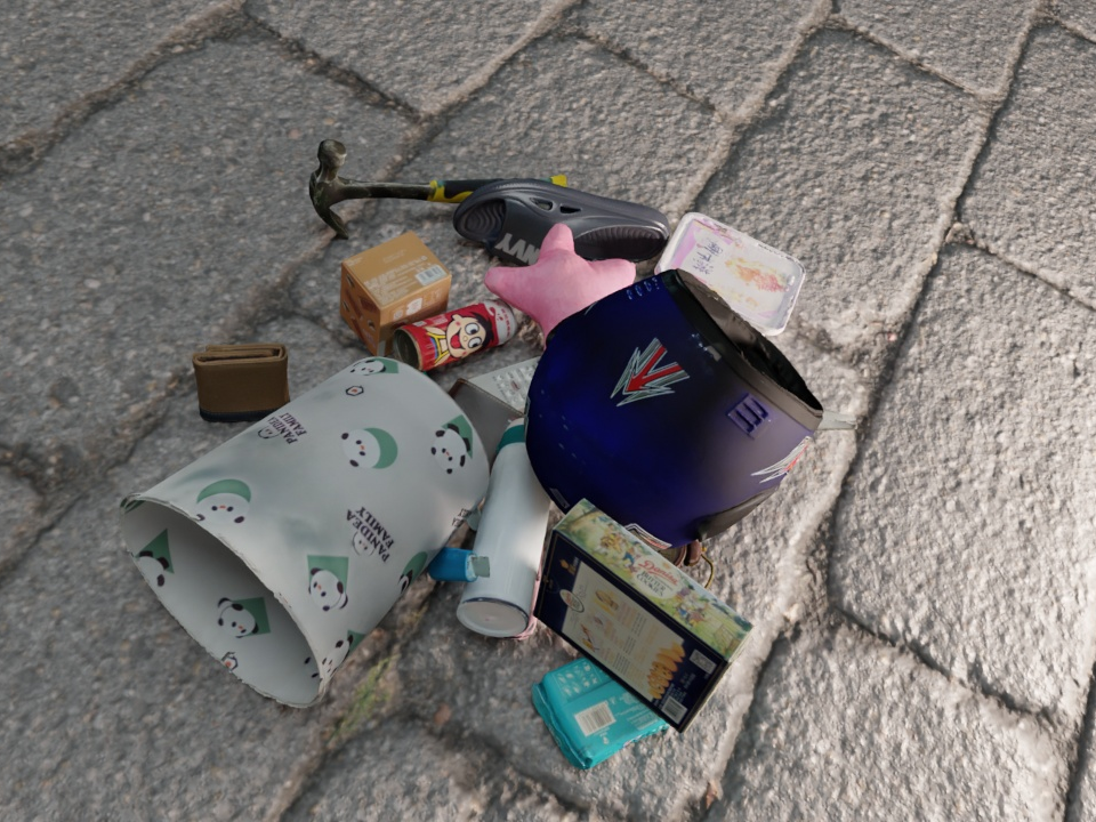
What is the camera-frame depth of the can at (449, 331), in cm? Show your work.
Edges: (392, 355), (521, 315)
Actual span parallel to the image plane ≈ 15.1 cm
Span in the image = sqrt((521 - 392)^2 + (355 - 315)^2) = 135 px
Focal length ≈ 1050 px
Depth = focal length * actual span / span in the image = 1050 * 15.1 / 135 = 117.4 cm
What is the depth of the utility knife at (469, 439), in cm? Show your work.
Edges: (461, 378), (474, 532)
Actual span parallel to the image plane ≈ 16.5 cm
Span in the image = sqrt((474 - 461)^2 + (532 - 378)^2) = 155 px
Depth = focal length * actual span / span in the image = 1050 * 16.5 / 155 = 111.8 cm
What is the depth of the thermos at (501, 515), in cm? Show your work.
Edges: (523, 419), (473, 631)
Actual span parallel to the image plane ≈ 21.3 cm
Span in the image = sqrt((523 - 473)^2 + (631 - 419)^2) = 218 px
Depth = focal length * actual span / span in the image = 1050 * 21.3 / 218 = 102.6 cm
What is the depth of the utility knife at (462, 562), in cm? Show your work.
Edges: (428, 567), (490, 569)
Actual span parallel to the image plane ≈ 5.6 cm
Span in the image = sqrt((490 - 428)^2 + (569 - 567)^2) = 62 px
Depth = focal length * actual span / span in the image = 1050 * 5.6 / 62 = 94.8 cm
